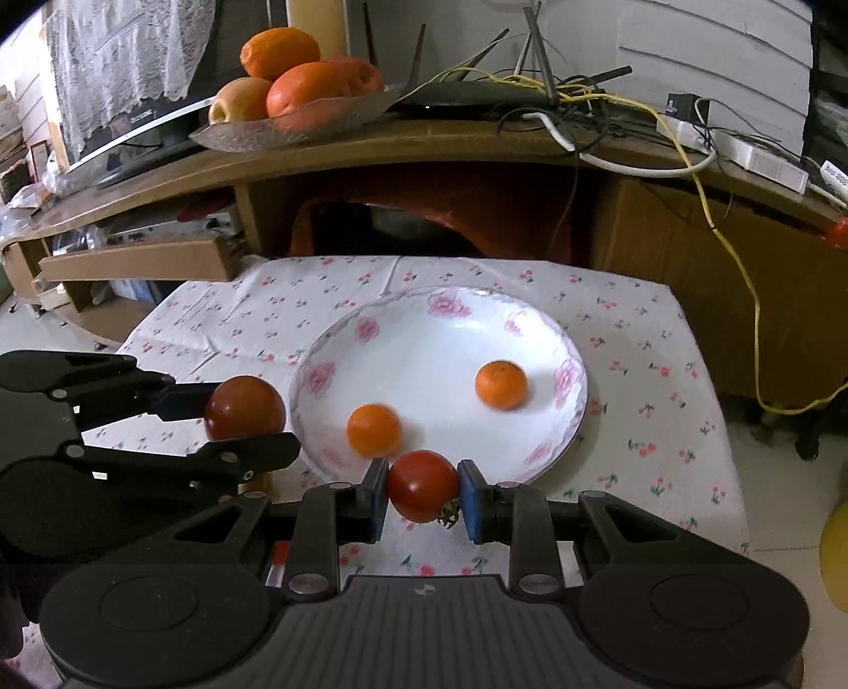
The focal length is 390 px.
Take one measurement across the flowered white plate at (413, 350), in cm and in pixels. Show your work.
True size: about 18.2 cm
Opposite edges: (292, 383), (587, 386)
Size in pixels = sqrt((587 - 292)^2 + (386 - 383)^2) = 295 px
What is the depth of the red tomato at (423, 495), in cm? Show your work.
True size: about 2.6 cm
Opposite edges: (423, 450), (423, 523)
Size in pixels = 523 - 450 = 73 px
Depth = focal length * true size / size in pixels = 390 * 2.6 / 73 = 13.9 cm
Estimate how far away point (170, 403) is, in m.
0.16
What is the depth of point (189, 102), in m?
0.47
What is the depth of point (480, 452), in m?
0.23
